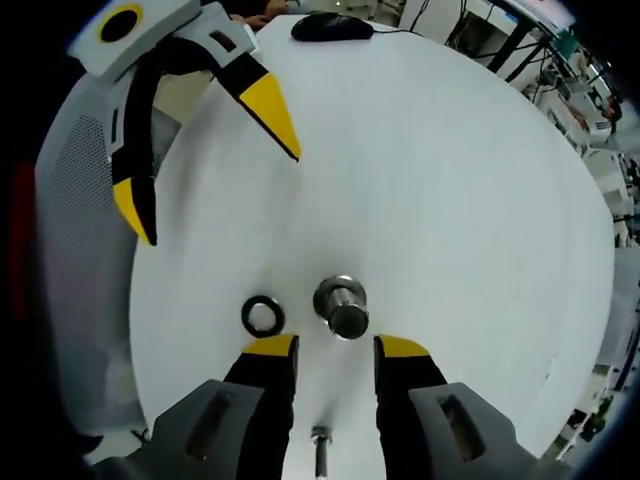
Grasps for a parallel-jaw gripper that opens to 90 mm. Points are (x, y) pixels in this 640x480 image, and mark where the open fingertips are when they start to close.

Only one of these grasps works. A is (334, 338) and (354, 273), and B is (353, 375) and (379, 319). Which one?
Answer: A

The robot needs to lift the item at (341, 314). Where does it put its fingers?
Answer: [[308, 302], [375, 310]]

